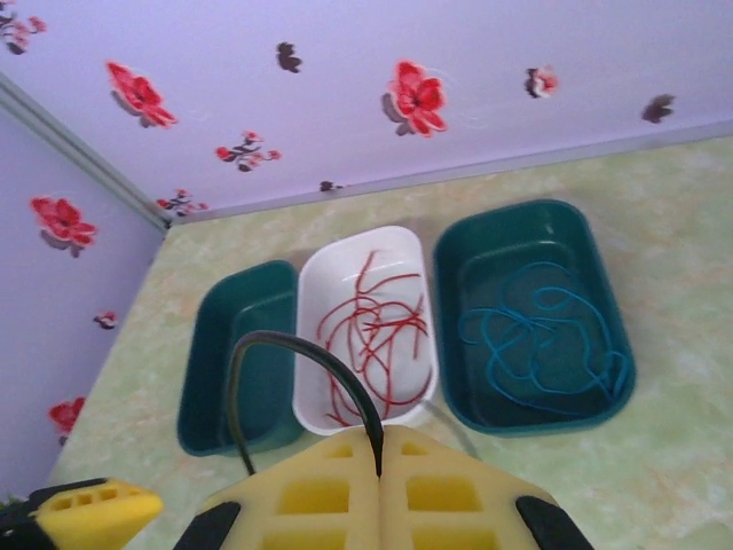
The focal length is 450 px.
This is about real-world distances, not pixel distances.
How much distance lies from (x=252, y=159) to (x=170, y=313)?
29.3 centimetres

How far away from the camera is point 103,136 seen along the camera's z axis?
76.5 centimetres

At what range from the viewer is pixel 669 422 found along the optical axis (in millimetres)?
387

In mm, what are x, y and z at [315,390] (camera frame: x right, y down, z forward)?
(-63, 133, 520)

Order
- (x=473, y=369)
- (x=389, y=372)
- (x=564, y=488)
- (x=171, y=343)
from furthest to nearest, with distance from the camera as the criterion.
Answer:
(x=171, y=343)
(x=389, y=372)
(x=473, y=369)
(x=564, y=488)

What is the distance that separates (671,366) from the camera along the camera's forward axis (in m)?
0.408

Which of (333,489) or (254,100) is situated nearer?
(333,489)

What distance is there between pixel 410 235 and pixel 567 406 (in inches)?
9.82

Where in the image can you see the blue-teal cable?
(538, 338)

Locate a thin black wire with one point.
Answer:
(260, 338)

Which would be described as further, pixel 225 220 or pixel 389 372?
pixel 225 220

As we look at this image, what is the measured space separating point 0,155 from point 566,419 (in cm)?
87.8

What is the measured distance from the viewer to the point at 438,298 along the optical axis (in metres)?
0.470

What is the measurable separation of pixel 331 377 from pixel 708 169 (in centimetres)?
49.2

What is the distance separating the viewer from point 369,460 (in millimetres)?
75

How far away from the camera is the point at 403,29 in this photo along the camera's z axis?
514 millimetres

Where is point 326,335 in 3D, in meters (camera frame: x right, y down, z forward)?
(-0.055, 0.077, 0.577)

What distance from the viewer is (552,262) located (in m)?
0.507

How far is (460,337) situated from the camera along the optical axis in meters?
0.500
